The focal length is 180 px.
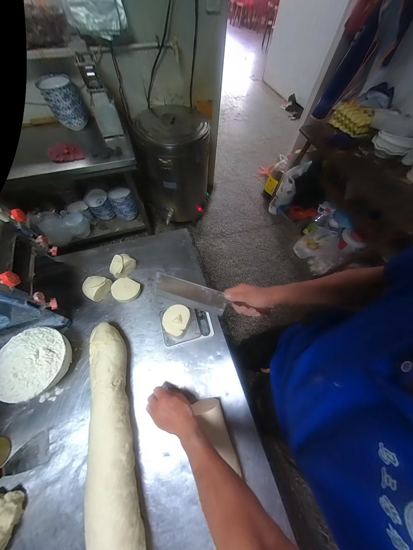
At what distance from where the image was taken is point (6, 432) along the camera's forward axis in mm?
506

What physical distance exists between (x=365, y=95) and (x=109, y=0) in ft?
6.598

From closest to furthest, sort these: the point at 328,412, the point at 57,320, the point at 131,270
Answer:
the point at 328,412
the point at 57,320
the point at 131,270

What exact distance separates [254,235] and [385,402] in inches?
77.20

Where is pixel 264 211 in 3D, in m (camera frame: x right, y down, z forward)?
(0.733, -0.803, 2.237)

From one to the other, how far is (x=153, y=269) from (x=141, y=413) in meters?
0.495

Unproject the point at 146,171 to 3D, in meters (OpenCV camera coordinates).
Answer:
(-0.462, -0.802, 1.365)

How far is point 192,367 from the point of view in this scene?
1.947 ft

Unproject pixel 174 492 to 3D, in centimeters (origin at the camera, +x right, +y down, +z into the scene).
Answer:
(-8.4, 56.8, 46.1)

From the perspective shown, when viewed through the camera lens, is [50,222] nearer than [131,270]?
No

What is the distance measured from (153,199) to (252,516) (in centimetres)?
180.6

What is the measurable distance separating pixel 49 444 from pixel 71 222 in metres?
1.469

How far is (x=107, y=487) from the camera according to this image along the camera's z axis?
1.305ft

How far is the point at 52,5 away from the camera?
97.8 cm

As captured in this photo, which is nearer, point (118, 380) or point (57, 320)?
point (118, 380)

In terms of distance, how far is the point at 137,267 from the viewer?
75.4 centimetres

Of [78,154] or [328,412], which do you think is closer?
[328,412]

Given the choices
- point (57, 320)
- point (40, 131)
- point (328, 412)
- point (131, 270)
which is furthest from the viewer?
point (40, 131)

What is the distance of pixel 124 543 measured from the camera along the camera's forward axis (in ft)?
1.221

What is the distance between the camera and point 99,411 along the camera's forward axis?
0.463m

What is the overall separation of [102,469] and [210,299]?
18.53 inches

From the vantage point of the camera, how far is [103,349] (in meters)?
0.529

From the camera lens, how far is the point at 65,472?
469 mm
